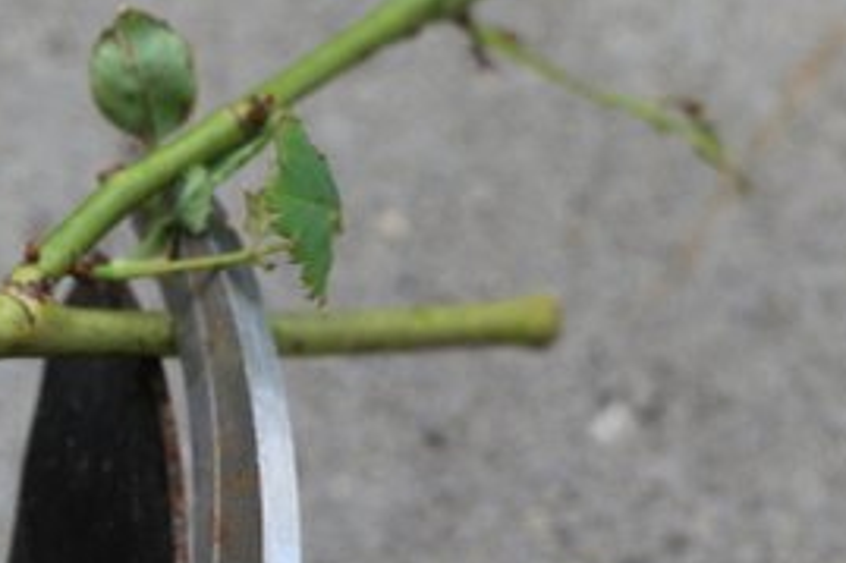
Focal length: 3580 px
the spot at pixel (108, 426) z distance from camera:
276 millimetres
the serrated leaf at (303, 206) vs the green stem at (611, 99) nearer:
The serrated leaf
distance from the green stem at (611, 99) to the serrated leaf at (303, 206):
67 millimetres
depth to the spot at pixel (790, 42):
370 millimetres
